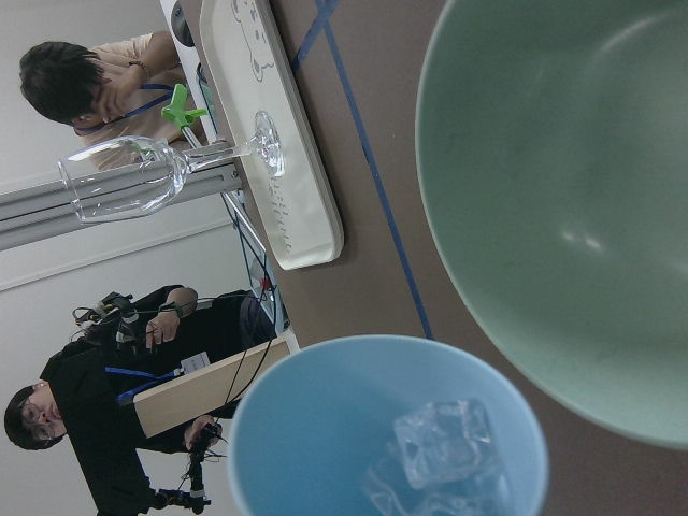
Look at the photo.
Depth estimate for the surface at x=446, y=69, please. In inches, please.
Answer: about 6.4 inches
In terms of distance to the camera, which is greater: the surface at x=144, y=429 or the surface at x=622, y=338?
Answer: the surface at x=144, y=429
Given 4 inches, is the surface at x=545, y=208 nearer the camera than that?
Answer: no
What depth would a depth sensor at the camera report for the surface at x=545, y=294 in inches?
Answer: about 7.1 inches
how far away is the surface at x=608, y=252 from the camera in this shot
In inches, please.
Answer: about 7.0 inches
